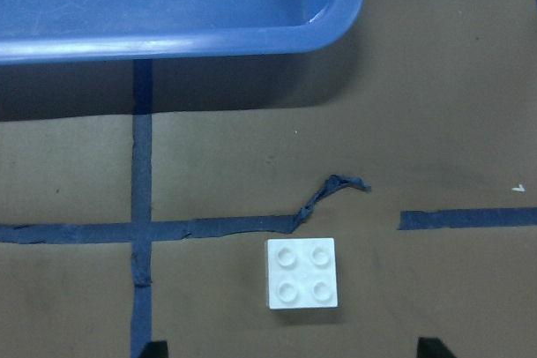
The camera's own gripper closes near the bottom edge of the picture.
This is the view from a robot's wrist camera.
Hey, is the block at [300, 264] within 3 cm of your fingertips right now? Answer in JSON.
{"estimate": false}
